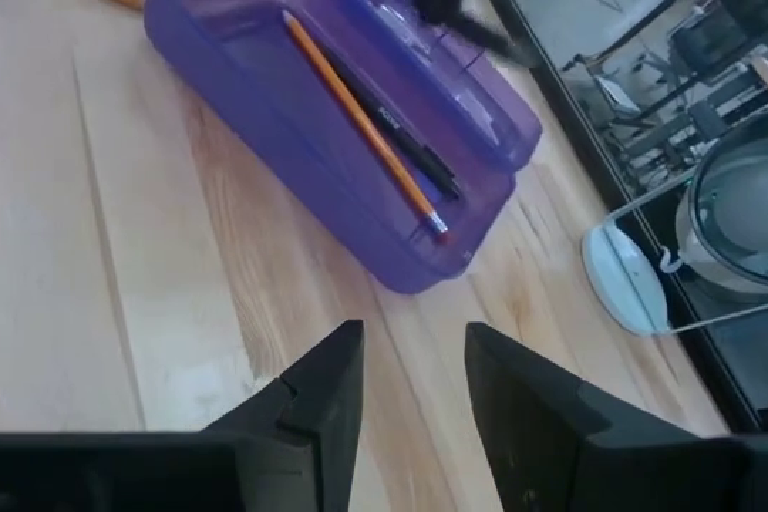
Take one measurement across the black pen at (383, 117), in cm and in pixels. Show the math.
True size ≈ 12.2 cm
Edges: (333, 67), (459, 194)
Size in pixels = √((459 − 333)² + (194 − 67)²) = 179 px
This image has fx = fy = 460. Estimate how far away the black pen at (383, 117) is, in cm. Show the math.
Distance = focal length × true size ÷ size in pixels = 460 × 12.2 ÷ 179 = 31.4 cm
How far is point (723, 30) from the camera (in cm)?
272.8
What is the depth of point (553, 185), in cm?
42.7
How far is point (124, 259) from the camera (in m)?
0.188
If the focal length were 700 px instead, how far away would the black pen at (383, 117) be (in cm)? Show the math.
Distance = focal length × true size ÷ size in pixels = 700 × 12.2 ÷ 179 = 47.7 cm
